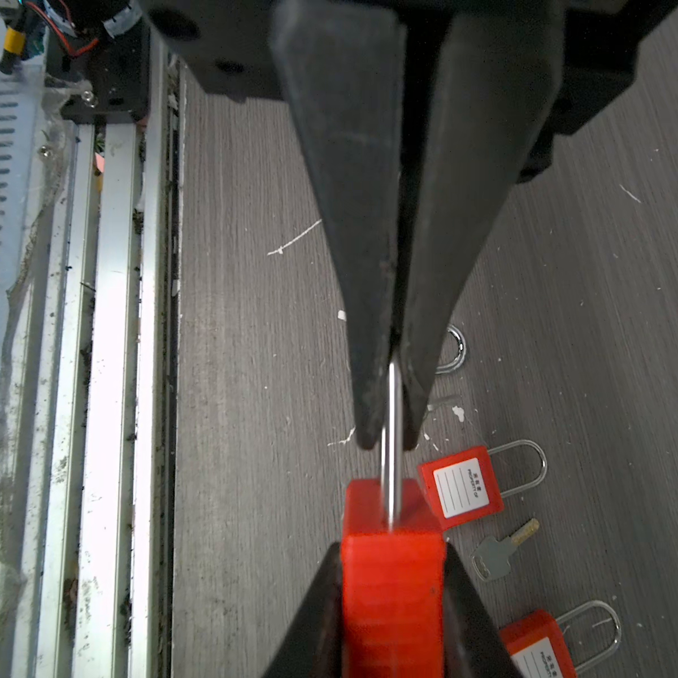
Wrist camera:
<question>The red lock at [459, 483] sits on which side of the fingers, left or right?</question>
<answer>right</answer>
<question>Need the left-right offset of the small silver key wrt the fingertips. Measure in centimetres.</question>
<answer>6.9 cm right</answer>
